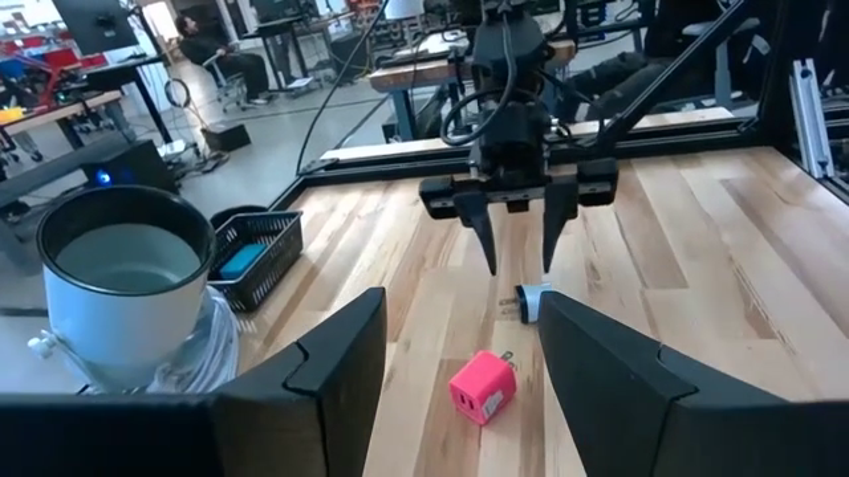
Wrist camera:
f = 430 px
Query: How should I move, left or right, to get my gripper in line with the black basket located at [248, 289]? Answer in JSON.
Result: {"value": "left"}
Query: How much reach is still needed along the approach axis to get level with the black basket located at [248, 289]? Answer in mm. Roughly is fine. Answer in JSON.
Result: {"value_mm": 342}
